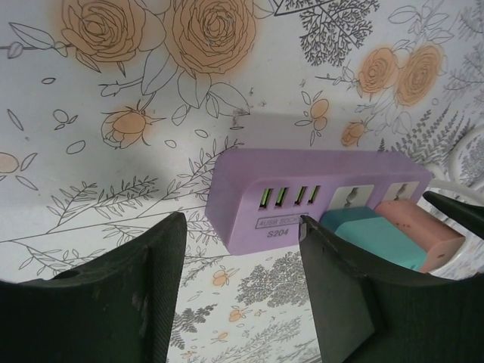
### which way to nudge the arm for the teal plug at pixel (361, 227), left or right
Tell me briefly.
Pretty sure it's right.

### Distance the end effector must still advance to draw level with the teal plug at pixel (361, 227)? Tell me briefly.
Around 0.005 m to go.

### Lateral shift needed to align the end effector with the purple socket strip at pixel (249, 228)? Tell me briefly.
It comes to 0.004 m right.

